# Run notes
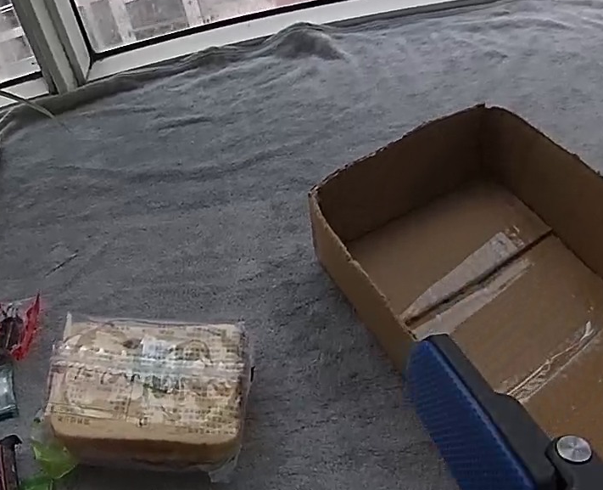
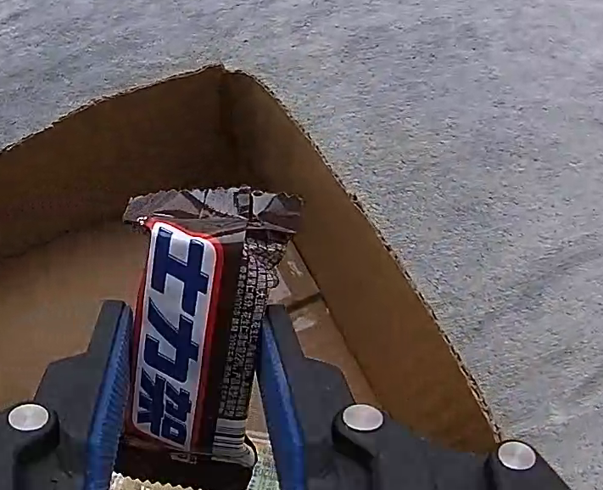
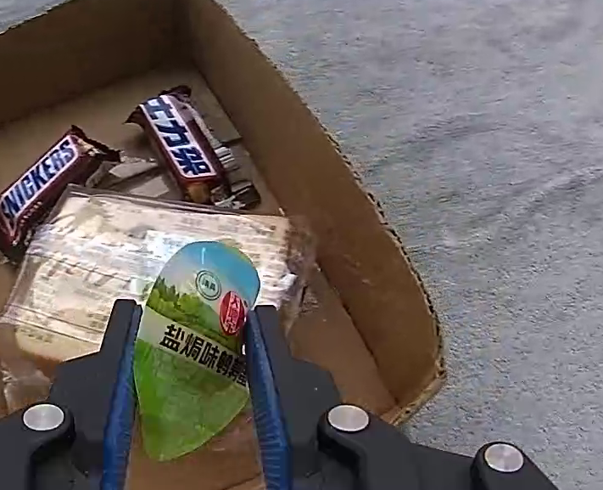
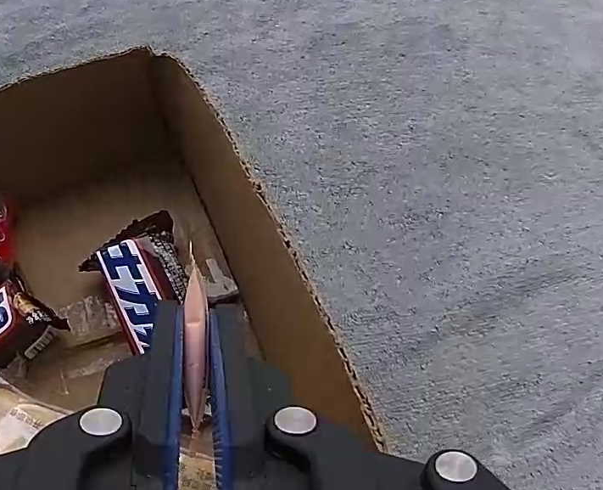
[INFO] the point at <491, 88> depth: 27.4 cm.
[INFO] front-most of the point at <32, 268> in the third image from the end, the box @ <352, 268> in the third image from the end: The box @ <352, 268> in the third image from the end.
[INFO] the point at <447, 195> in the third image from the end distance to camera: 25.5 cm.
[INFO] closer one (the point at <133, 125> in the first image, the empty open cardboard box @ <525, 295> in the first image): The empty open cardboard box @ <525, 295> in the first image.
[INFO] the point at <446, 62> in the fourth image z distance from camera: 28.2 cm.
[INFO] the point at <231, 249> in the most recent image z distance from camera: 20.0 cm.
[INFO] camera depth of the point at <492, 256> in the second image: 24.0 cm.
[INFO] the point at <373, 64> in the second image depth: 29.6 cm.
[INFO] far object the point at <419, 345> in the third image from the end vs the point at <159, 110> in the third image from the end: The point at <159, 110> in the third image from the end.
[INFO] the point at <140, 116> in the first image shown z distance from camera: 52.3 cm.
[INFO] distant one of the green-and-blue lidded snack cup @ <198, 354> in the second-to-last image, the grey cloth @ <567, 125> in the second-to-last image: The grey cloth.
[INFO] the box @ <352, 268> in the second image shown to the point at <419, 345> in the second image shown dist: 4.0 cm.
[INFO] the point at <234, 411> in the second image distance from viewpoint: 11.4 cm.
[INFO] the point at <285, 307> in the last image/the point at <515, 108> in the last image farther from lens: The point at <515, 108> in the last image.
